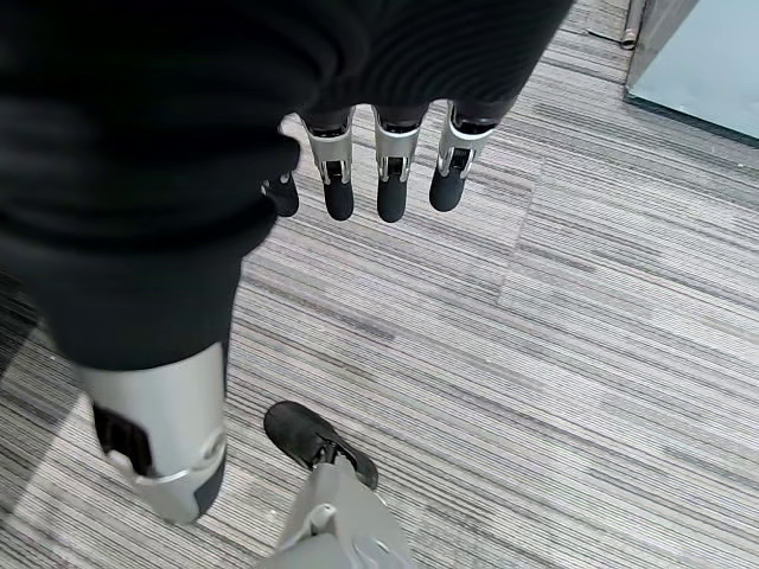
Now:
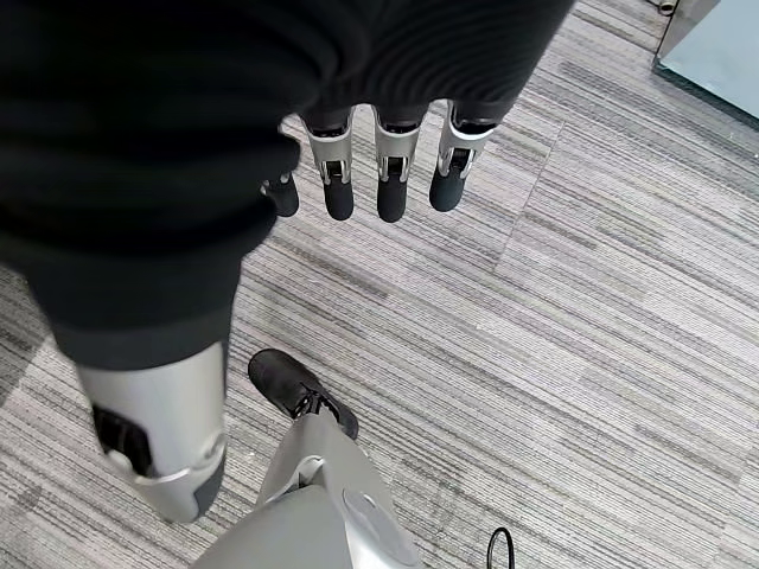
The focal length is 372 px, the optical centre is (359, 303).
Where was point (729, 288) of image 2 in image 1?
[738, 296]
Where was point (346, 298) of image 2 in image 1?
[355, 343]
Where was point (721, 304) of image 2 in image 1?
[732, 313]
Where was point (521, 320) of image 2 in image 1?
[530, 349]
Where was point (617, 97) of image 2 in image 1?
[592, 129]
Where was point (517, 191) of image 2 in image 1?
[509, 225]
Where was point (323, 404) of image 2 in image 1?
[339, 453]
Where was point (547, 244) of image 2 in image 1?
[545, 272]
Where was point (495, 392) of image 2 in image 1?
[513, 426]
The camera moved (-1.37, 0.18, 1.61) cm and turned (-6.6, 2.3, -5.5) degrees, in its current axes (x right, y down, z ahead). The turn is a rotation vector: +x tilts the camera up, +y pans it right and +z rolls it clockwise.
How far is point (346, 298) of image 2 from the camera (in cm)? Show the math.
Match in image 1: (355, 343)
Lens distortion: small
Without the rotation = (355, 343) rotated by (6.6, -2.3, 5.5) degrees = (338, 299)
Parallax in x = 338 − 346 = -8 px, too small to triangulate
Depth by eye ≈ 54.9 cm
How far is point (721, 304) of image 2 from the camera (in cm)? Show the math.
Match in image 1: (732, 313)
Lens distortion: small
Without the rotation = (732, 313) rotated by (6.6, -2.3, 5.5) degrees = (702, 304)
Parallax in x = 702 − 721 = -19 px
Pixels from centre = 702 − 359 = 343 px
Depth = (focal length × move right − pixels from centre × move ahead) / parallax = (372 × (-1.37) − 343 × 1.61) / (-19) = (-509.64 − 552.23) / (-19) = -1061.87 / (-19) = 55.9 cm
